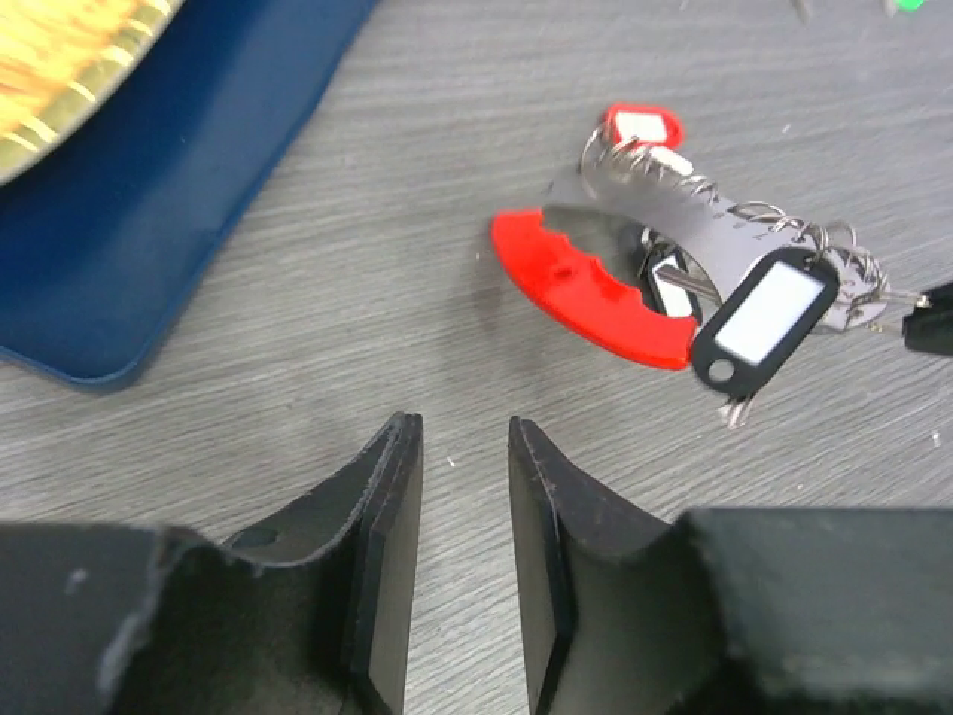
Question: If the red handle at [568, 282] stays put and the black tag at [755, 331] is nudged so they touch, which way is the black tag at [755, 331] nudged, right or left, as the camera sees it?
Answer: left

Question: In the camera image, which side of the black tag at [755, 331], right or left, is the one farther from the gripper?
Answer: right

